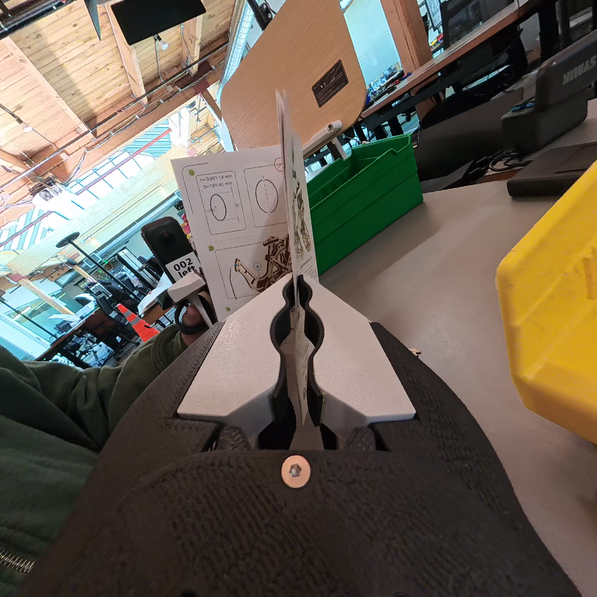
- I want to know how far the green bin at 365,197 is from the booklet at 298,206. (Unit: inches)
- The distance from the green bin at 365,197 to the booklet at 298,206 is 10.9 inches.
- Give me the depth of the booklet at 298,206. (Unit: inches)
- The depth of the booklet at 298,206 is 5.5 inches.
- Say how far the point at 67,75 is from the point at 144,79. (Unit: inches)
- The distance from the point at 67,75 to the point at 144,79 is 57.0 inches.
